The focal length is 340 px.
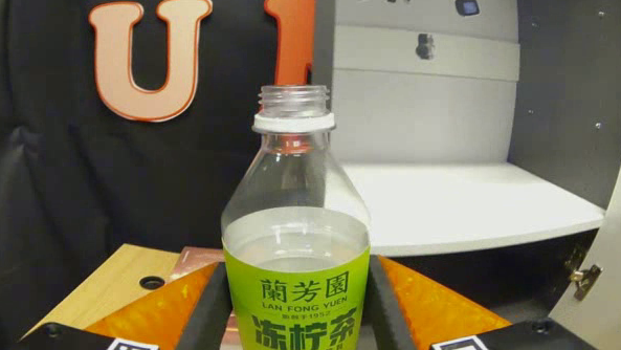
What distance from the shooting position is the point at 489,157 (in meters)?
0.542

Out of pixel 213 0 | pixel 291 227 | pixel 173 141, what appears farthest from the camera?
pixel 173 141

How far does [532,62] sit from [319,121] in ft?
1.697

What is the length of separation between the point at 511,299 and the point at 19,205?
1.059 m

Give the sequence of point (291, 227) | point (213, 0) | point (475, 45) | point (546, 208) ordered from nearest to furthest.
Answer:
point (291, 227), point (546, 208), point (475, 45), point (213, 0)

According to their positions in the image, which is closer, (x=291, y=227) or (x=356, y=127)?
(x=291, y=227)

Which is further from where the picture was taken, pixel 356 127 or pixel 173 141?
pixel 173 141

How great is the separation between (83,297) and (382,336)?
0.682 m

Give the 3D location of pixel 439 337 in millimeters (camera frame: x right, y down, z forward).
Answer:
(40, 60, 89)

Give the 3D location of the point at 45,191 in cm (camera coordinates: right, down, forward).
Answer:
(-70.0, 9.2, 69.4)

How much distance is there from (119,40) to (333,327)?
78.0 centimetres

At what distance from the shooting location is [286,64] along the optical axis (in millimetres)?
614

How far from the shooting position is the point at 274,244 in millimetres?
116

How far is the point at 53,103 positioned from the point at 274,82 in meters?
0.616

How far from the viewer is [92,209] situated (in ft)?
2.702

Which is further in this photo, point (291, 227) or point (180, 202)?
point (180, 202)

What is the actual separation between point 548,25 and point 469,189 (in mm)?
322

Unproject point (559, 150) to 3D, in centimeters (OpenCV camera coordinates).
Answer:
(37.1, -1.9, 39.9)

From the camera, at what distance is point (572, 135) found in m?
0.370

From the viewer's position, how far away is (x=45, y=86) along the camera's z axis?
25.57 inches

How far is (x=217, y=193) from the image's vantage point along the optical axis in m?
0.737

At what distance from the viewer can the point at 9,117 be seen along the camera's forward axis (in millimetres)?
583

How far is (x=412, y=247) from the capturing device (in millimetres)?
273
